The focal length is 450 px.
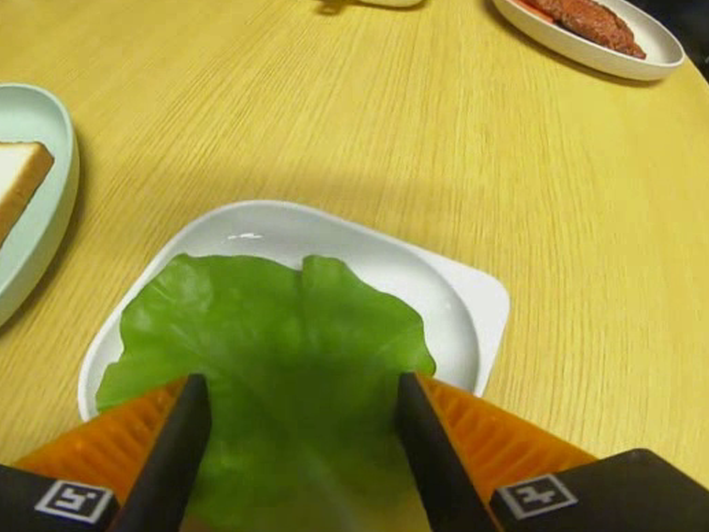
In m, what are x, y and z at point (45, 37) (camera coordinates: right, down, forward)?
(-0.291, -0.240, 0.298)

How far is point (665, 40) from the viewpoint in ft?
0.974

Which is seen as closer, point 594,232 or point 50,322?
point 50,322

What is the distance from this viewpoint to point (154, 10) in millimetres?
325

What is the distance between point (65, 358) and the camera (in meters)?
0.157

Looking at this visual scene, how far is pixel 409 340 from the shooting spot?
163 millimetres

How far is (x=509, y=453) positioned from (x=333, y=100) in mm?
241

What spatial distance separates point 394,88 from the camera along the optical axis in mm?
274

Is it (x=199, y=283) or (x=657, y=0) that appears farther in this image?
(x=657, y=0)

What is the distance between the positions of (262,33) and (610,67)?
11.26 inches

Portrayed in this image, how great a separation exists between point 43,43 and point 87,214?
0.887 ft

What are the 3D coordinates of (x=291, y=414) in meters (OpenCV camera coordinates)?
(-0.020, 0.059, 0.145)

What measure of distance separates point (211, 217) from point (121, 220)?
5.4 cm

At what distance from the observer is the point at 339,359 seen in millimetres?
156

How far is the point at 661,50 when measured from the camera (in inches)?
11.98

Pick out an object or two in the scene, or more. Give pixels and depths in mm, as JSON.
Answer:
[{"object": "white rounded-square tray", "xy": [469, 300], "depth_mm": 185}, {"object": "broad green lettuce leaf", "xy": [279, 366], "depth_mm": 153}, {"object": "round light wooden table", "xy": [311, 121], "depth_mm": 250}]

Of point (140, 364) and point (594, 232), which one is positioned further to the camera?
point (594, 232)

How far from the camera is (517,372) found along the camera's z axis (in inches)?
6.86
